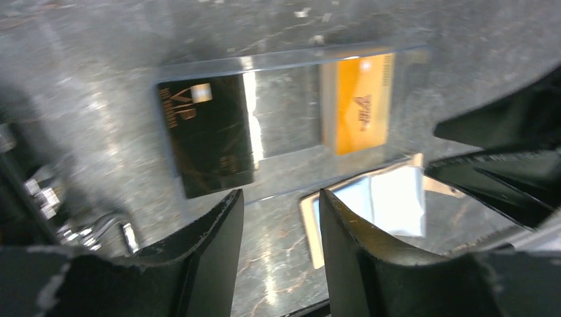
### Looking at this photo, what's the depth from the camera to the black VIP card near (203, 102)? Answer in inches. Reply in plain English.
Looking through the camera, the black VIP card near (203, 102) is about 7 in away.

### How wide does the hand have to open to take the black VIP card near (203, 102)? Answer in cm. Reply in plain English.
In reality, the black VIP card near (203, 102) is 5 cm wide.

